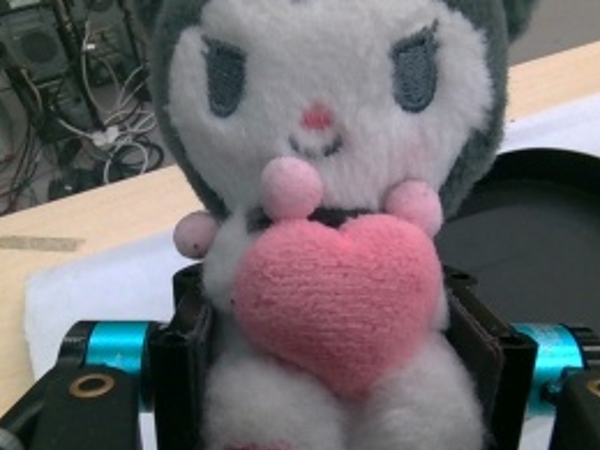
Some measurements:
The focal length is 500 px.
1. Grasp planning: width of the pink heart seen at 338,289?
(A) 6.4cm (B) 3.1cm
(B)
